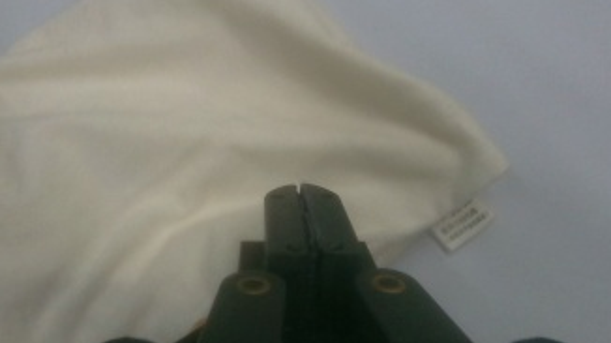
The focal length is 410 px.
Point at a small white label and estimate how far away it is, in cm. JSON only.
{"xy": [461, 223], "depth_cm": 12.9}
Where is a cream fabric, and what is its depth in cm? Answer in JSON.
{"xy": [98, 199], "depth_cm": 10.3}
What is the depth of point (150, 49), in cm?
12.3
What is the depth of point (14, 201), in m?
0.102
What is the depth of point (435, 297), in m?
0.123
